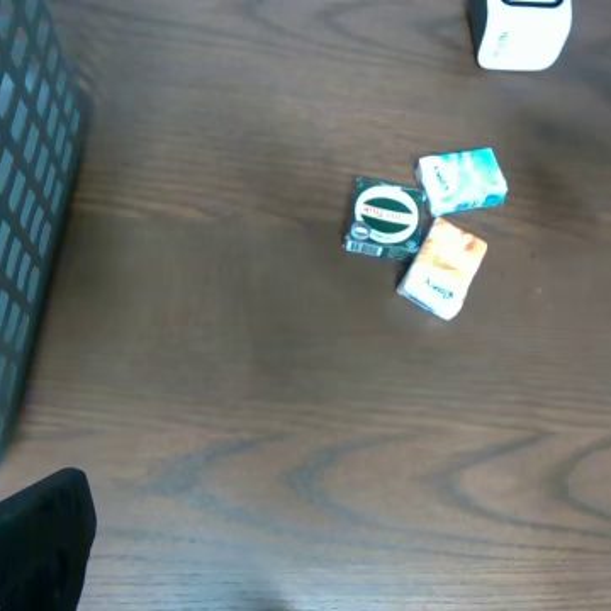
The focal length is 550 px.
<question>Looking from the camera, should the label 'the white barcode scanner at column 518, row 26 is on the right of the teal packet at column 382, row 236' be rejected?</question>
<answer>no</answer>
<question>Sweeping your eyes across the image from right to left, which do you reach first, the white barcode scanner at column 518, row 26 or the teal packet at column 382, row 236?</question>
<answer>the white barcode scanner</answer>
